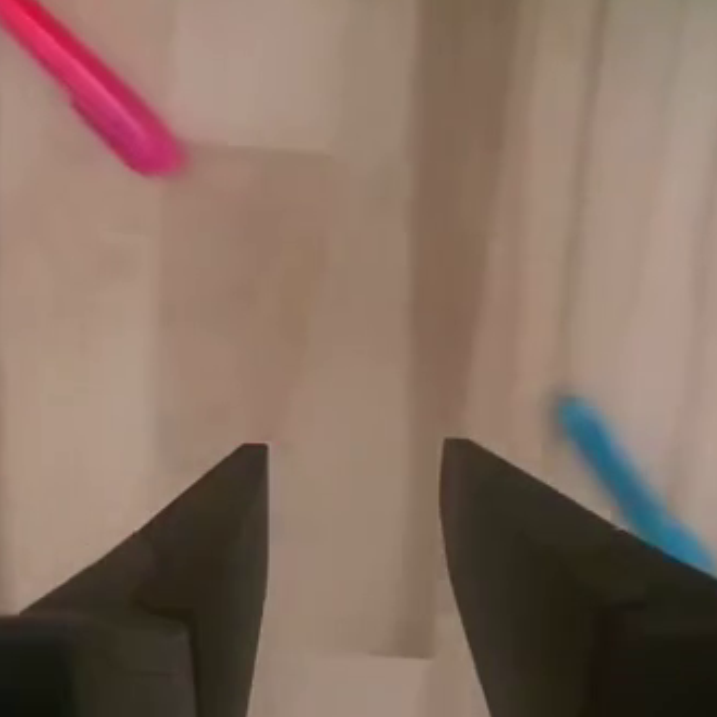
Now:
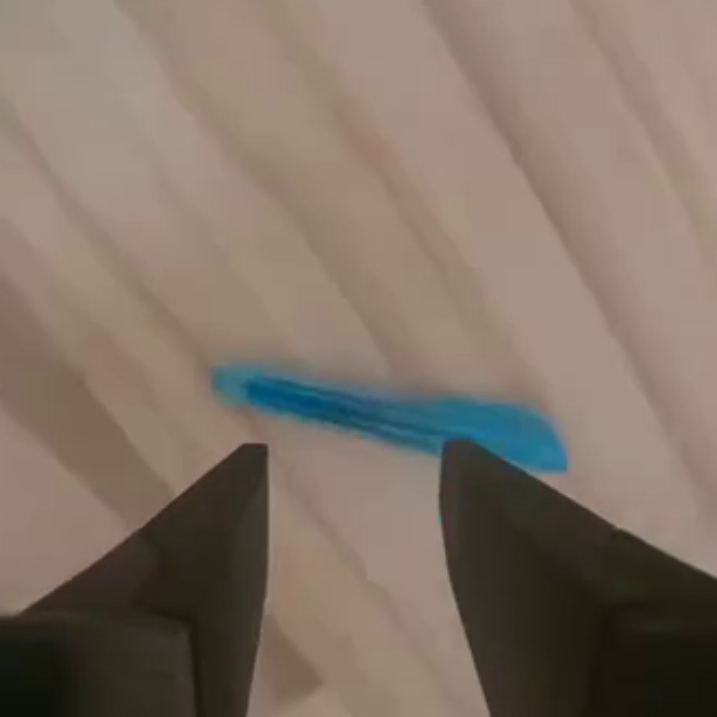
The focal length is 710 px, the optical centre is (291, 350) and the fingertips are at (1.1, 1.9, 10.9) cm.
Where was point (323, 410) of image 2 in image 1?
[605, 471]
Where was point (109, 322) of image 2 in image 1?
[528, 290]
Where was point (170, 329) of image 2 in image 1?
[560, 334]
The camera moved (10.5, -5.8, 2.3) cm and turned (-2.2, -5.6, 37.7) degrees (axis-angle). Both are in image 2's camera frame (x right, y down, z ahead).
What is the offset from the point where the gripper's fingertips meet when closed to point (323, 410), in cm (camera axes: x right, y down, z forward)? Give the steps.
In image 1: (605, 471)
Lens distortion: small
Corrected for the turn = (605, 471) rotated by (2.2, 5.6, -37.7) degrees = (688, 200)
Shift in x = 688 - 323 = 365 px
Pixels from centre = 688 - 291 = 397 px
Depth = (focal length * move right - pixels from centre * move ahead) / shift = (710 * 10.5 - 397 * 2.3) / 365 = (7455 - 913.1) / 365 = 6541.9 / 365 = 17.9 cm
Right of the camera = (x - centre x) * depth / focal length = (323 - 291) * 17.9 / 710 = 0.8 cm
Down from the camera = (y - centre y) * depth / focal length = (410 - 350) * 17.9 / 710 = 1.5 cm
From the fingertips = (right, down, depth) - fingertips = (0.8, 1.5, 17.9) - (1.1, 1.9, 10.9) = (-0.3, -0.4, 7.0) cm
Between the fingers? no
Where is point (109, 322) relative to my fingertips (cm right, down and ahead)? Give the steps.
In image 1: (528, 290)
Lens distortion: small
Corrected for the turn = (528, 290) rotated by (2.2, 5.6, -37.7) degrees = (505, 101)
Shift in x = 505 - 109 = 396 px
Pixels from centre = 505 - 291 = 214 px
Depth = (focal length * move right - pixels from centre * move ahead) / shift = (710 * 10.5 - 214 * 2.3) / 396 = (7455 - 492.2) / 396 = 6962.8 / 396 = 17.6 cm
Right of the camera = (x - centre x) * depth / focal length = (109 - 291) * 17.6 / 710 = -4.5 cm
Down from the camera = (y - centre y) * depth / focal length = (322 - 350) * 17.6 / 710 = -0.7 cm
From the fingertips = (right, down, depth) - fingertips = (-4.5, -0.7, 17.6) - (1.1, 1.9, 10.9) = (-5.6, -2.6, 6.7) cm
Between the fingers? no
